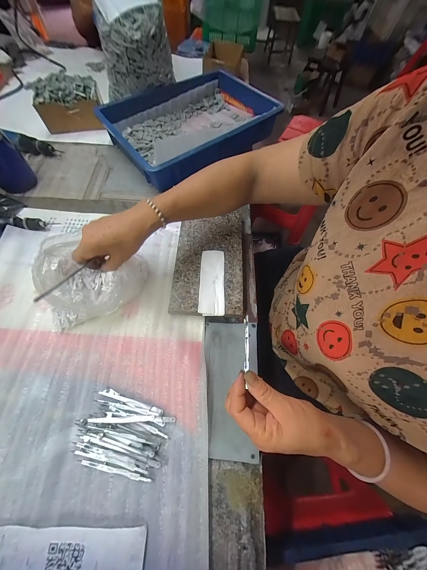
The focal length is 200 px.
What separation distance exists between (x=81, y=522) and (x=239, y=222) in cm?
52.9

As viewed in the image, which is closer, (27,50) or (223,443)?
(223,443)

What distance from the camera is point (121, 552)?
0.245 meters

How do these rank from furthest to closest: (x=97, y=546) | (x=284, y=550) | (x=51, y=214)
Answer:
1. (x=51, y=214)
2. (x=284, y=550)
3. (x=97, y=546)

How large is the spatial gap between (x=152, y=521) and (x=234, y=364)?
0.222 meters

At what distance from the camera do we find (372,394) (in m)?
0.224

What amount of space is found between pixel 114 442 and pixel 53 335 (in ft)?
0.683

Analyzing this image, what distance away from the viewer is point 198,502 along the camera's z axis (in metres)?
0.268

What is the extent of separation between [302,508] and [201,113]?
1094 mm

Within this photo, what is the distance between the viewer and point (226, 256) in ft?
1.329

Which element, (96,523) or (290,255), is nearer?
(96,523)

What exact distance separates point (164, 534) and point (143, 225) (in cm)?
41.0

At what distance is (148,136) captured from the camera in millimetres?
577

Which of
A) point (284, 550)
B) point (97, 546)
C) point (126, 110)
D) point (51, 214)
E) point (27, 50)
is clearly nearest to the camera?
point (97, 546)

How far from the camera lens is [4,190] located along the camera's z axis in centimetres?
48.4

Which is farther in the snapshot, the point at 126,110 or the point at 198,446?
the point at 126,110

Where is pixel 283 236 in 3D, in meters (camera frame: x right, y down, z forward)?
(0.432, -0.298, 1.233)

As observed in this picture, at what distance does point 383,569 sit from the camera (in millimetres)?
366

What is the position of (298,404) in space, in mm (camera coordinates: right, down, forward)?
(96, 135, 228)

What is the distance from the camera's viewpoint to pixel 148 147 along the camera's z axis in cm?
55.3

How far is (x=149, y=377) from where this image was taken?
0.330 m

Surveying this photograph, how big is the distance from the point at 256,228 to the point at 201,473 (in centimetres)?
112.8

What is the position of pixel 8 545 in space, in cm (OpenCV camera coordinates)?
(-24.9, 31.5, 24.4)
